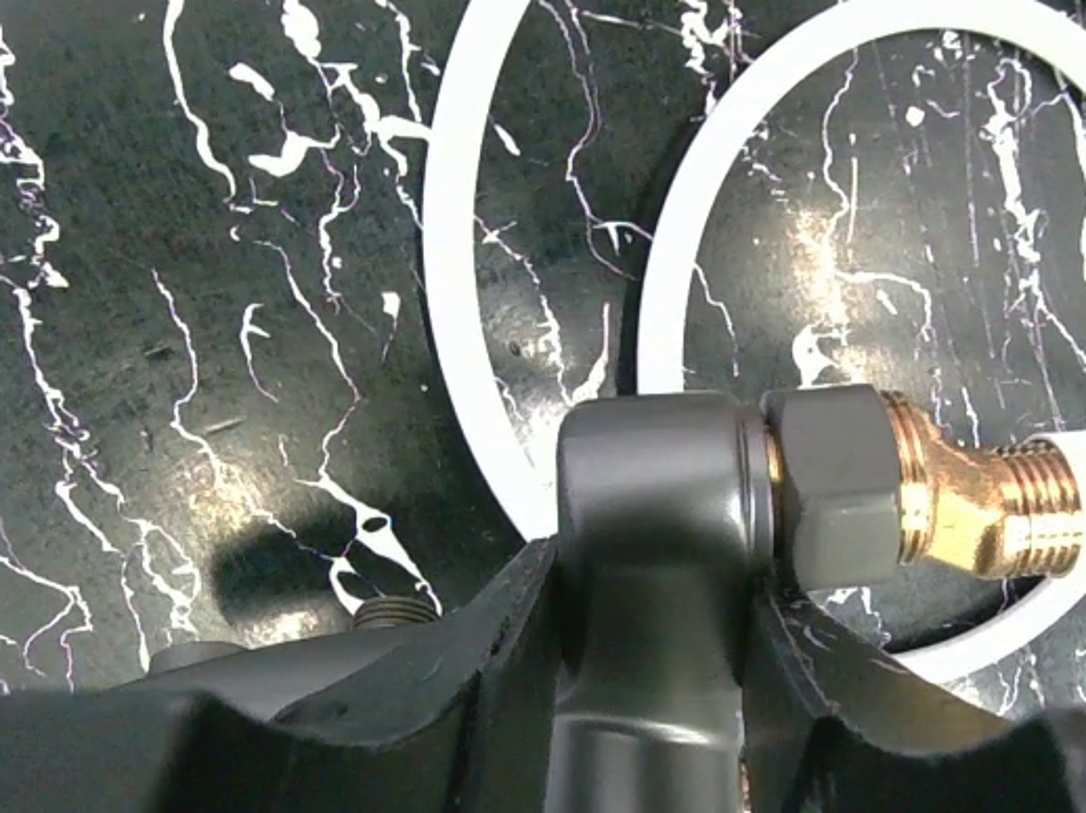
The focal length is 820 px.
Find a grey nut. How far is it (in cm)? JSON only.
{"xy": [839, 537], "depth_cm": 10.7}
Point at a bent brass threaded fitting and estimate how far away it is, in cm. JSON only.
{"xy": [994, 512], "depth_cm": 11.5}
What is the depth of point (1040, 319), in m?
0.313
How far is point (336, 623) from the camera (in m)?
0.245
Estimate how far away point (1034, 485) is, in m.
0.115
